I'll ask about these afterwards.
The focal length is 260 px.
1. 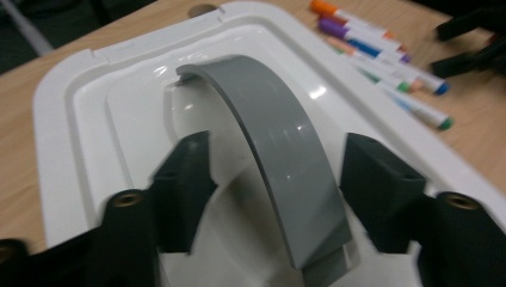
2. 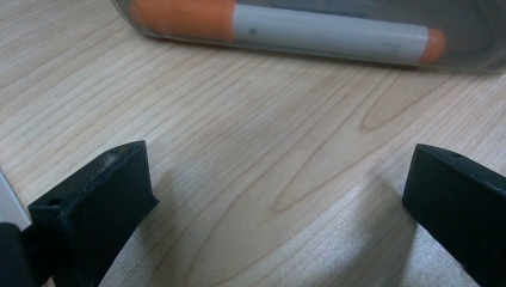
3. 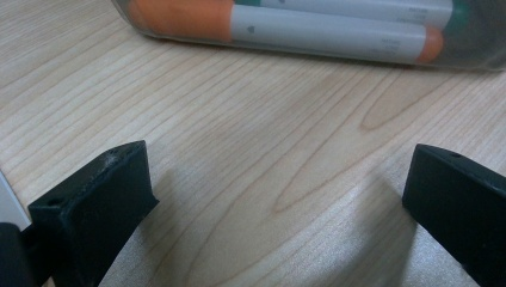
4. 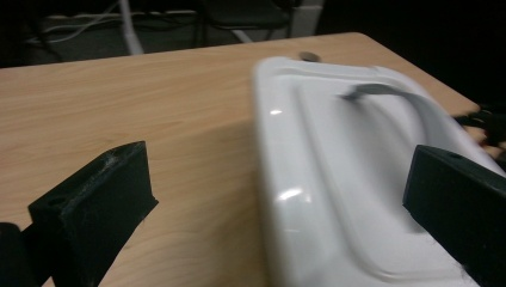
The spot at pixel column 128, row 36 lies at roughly 63 inches from the camera.
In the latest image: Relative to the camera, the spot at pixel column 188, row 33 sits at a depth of 72 inches.
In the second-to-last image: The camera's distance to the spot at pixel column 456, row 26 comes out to 4 inches.
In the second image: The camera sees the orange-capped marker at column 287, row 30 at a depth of 4 inches.
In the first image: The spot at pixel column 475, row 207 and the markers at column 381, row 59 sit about 12 inches from each other.
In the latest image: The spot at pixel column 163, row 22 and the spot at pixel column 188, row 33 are 9 inches apart.
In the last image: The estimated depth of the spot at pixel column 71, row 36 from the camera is 64 inches.
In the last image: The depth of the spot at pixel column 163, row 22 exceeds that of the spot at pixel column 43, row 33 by 12 inches.
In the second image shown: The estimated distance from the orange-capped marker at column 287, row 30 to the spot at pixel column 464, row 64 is 3 inches.
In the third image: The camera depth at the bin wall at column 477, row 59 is 4 inches.
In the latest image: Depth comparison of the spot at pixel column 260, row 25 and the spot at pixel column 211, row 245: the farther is the spot at pixel column 260, row 25.
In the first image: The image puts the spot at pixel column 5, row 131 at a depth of 12 inches.
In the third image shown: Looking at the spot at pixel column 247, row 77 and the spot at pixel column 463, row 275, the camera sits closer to the spot at pixel column 463, row 275.
